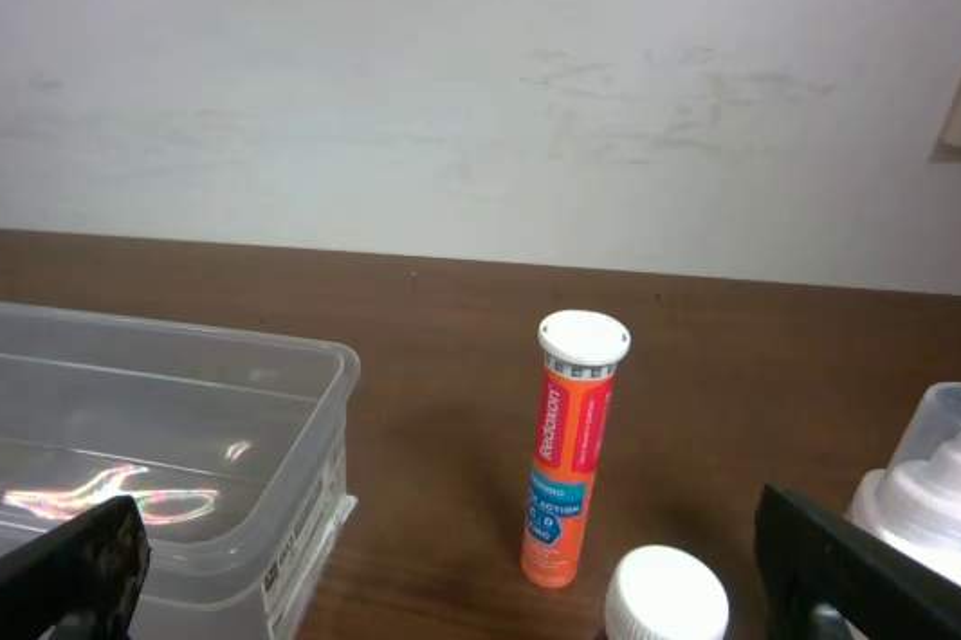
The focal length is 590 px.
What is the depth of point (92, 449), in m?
0.35
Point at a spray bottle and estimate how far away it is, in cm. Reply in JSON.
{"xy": [938, 478], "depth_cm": 18.1}
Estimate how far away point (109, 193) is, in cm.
65.6
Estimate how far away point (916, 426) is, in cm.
18.8
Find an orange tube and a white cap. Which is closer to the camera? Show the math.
Orange tube: at (572, 449), depth ≈ 23.7 cm
White cap: at (669, 601), depth ≈ 14.9 cm
Depths: 14.9 < 23.7
Answer: white cap
